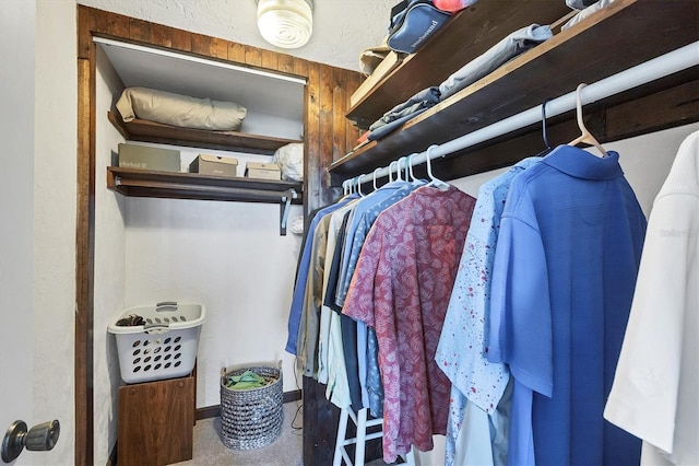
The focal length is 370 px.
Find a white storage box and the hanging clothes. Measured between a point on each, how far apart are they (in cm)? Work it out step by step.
White storage box: at (158, 341), depth ≈ 169.1 cm
Hanging clothes: at (411, 309), depth ≈ 96.5 cm
Gap across the image ≈ 106.1 cm
Depth gap = 169.1 - 96.5 = 72.6 cm
Total distance = sqrt(gap across the image^2 + depth gap^2) = sqrt(106.1^2 + 72.6^2) = 128.6 cm
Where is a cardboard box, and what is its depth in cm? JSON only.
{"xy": [149, 158], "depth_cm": 175.8}
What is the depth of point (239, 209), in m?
2.216
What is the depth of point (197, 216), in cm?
212.6
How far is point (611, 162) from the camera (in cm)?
72.9
